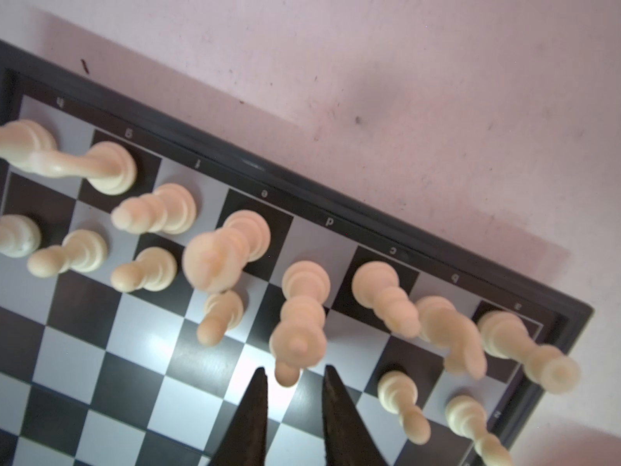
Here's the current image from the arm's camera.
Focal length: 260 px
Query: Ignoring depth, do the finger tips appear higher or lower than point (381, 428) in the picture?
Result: Higher
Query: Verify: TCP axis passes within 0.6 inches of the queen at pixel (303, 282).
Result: No
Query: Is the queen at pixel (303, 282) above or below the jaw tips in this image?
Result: Above
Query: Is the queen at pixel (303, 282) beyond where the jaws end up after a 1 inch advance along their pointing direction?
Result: No
